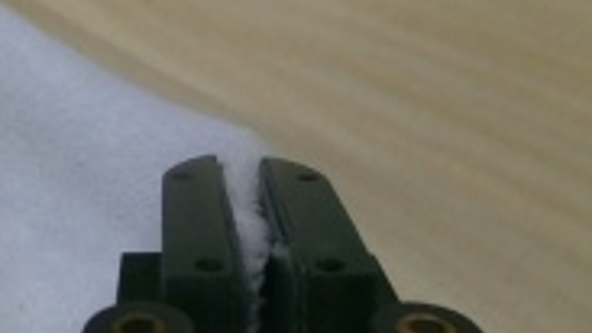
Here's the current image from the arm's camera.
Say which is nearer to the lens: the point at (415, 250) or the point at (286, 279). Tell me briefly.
Looks like the point at (286, 279).
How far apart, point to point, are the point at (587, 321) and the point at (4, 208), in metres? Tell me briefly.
The distance is about 0.108 meters.
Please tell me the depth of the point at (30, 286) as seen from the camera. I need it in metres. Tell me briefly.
I'd say 0.121 meters.
